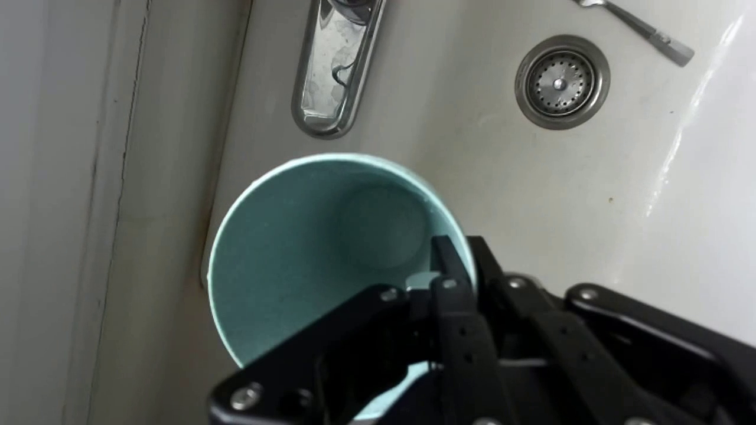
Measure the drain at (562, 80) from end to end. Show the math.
Actual size ~ 11.4 cm
Edges: (551, 128), (574, 36)
Apparent size = sqrt((574 - 551)**2 + (128 - 36)**2) = 95 px
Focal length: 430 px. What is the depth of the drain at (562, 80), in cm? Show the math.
Depth = focal length * actual size / apparent size = 430 * 11.4 / 95 = 51.6 cm
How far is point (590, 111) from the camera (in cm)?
55.2
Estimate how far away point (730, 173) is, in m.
0.537
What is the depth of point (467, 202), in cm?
58.3
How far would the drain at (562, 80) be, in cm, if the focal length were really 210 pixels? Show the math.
Depth = focal length * actual size / apparent size = 210 * 11.4 / 95 = 25.2 cm
